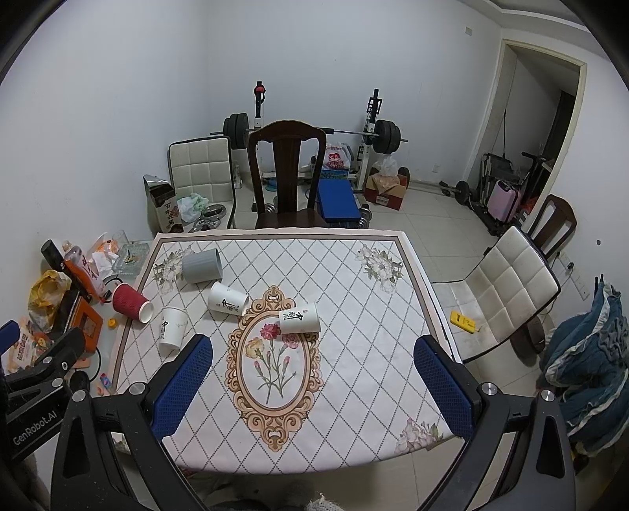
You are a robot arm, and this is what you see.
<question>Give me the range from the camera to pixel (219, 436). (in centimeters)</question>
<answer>Approximately 37.5 cm.</answer>
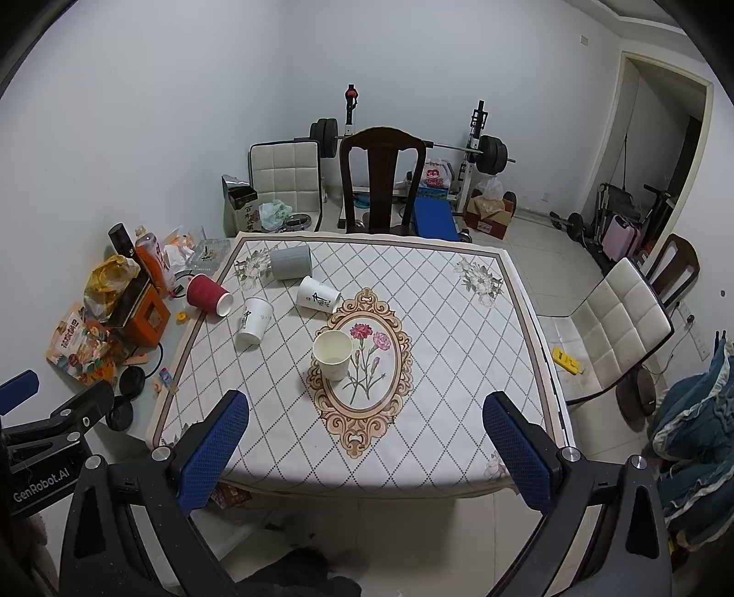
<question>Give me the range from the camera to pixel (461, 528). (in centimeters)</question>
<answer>Approximately 85.2 cm.</answer>
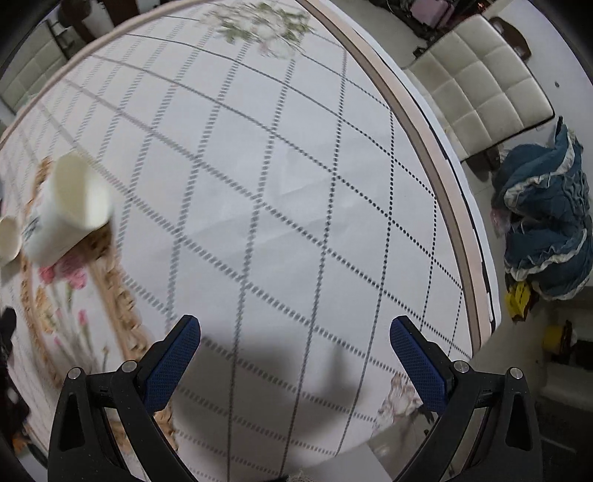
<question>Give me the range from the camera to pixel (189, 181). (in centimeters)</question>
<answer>Approximately 16.2 cm.</answer>
